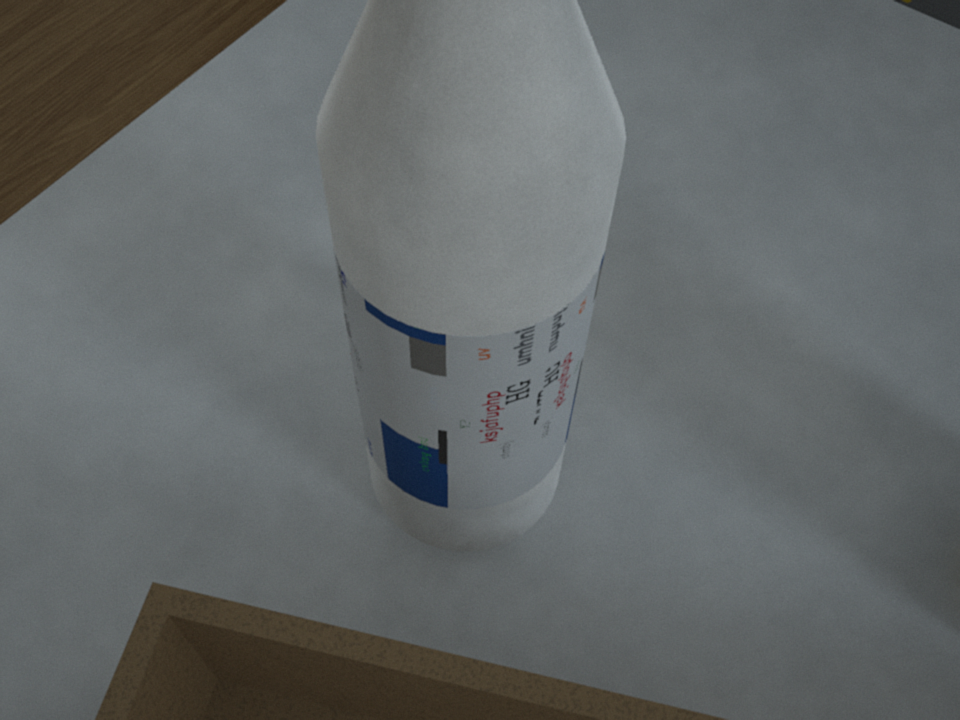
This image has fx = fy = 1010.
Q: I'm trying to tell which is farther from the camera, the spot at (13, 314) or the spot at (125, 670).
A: The spot at (13, 314).
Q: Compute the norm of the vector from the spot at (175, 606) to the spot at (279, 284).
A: 18.7 cm.
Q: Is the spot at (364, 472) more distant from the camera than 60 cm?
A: Nope.
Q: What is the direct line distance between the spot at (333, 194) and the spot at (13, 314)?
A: 26.0 cm.
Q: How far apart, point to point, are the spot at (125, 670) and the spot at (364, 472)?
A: 13.6 cm.
